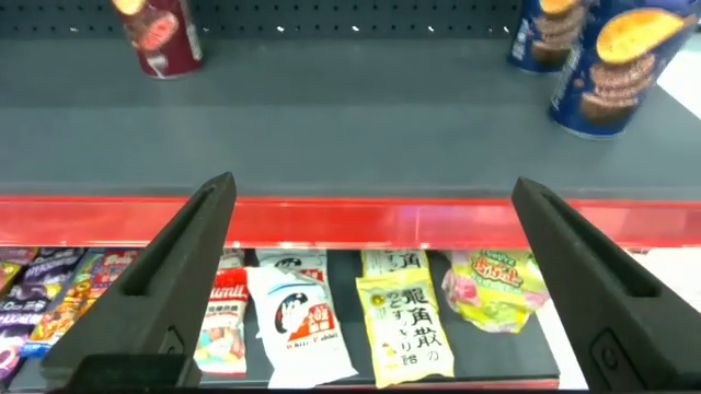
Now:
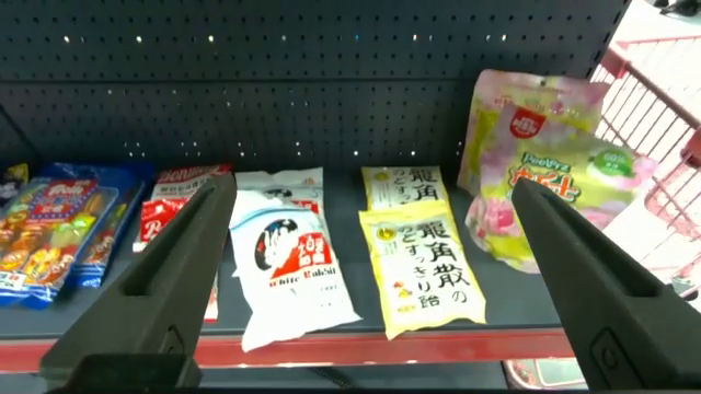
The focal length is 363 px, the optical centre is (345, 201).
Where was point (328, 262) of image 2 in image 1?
[331, 328]
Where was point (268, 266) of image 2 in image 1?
[285, 330]
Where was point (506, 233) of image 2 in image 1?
[471, 303]
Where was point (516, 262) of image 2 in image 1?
[480, 323]
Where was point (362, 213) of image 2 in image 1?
[358, 280]
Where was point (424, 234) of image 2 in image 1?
[407, 300]
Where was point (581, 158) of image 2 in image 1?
[522, 255]
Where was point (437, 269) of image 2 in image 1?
[416, 332]
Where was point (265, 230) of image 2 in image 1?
[282, 302]
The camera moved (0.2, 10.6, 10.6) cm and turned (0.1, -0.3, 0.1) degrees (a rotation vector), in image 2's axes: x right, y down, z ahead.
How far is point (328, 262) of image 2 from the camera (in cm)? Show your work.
In image 1: (331, 328)
Lens distortion: small
Corrected for the turn = (331, 328) rotated by (-0.1, 0.3, -0.1) degrees = (333, 329)
Parallax in y = 329 − 262 = 67 px
Pixels from centre = 329 − 201 = 128 px
Depth = (focal length × move down − pixels from centre × move ahead) / parallax = (363 × 10.6 − 128 × 10.6) / 67 = (3847.8 − 1356.8) / 67 = 2491 / 67 = 37.2 cm
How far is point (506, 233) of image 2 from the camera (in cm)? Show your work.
In image 1: (471, 303)
Lens distortion: small
Corrected for the turn = (471, 303) rotated by (-0.1, 0.3, -0.1) degrees = (473, 304)
Parallax in y = 304 − 233 = 71 px
Pixels from centre = 304 − 201 = 103 px
Depth = (focal length × move down − pixels from centre × move ahead) / parallax = (363 × 10.6 − 103 × 10.6) / 71 = (3847.8 − 1091.8) / 71 = 2756 / 71 = 38.8 cm
